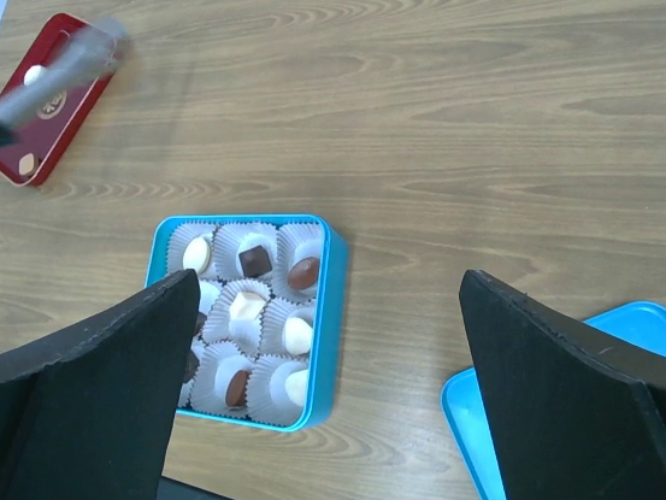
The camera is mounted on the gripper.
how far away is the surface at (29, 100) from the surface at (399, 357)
I get 16.2 inches.
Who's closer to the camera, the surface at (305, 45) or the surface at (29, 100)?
Going with the surface at (29, 100).
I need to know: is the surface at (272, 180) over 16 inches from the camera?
Yes.
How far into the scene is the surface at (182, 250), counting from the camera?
Somewhere near 19.6 inches.
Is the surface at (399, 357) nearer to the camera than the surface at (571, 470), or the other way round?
The surface at (571, 470) is closer to the camera.
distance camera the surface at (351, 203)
Looks like 18.5 inches.
